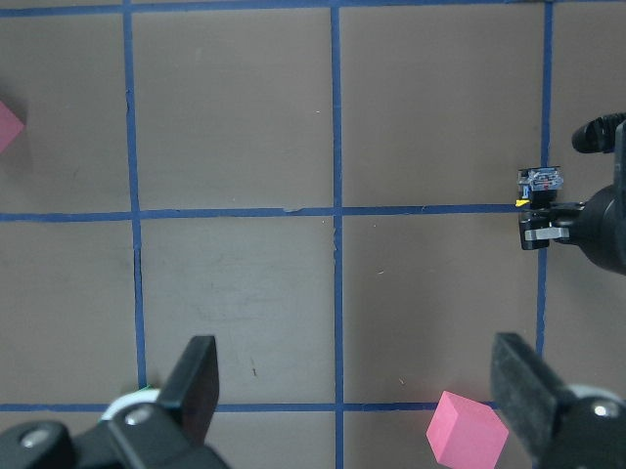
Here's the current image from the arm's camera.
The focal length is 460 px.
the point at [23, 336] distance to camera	54.9 cm.
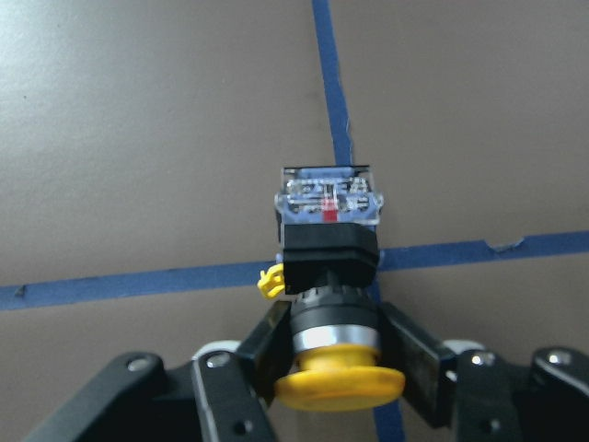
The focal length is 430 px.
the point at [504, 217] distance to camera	18.8 cm.
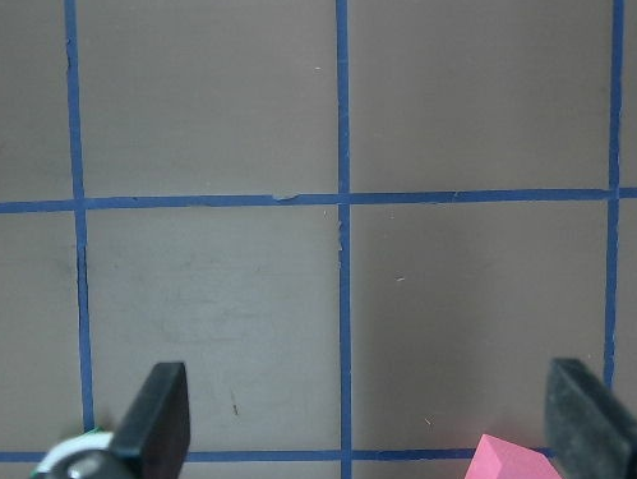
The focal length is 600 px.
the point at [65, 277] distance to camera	54.3 cm.
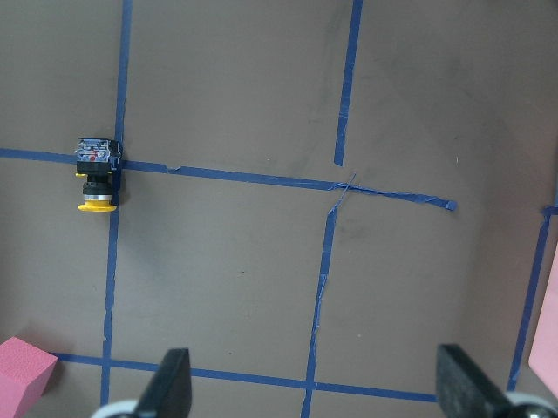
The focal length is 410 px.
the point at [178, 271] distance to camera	46.4 cm.
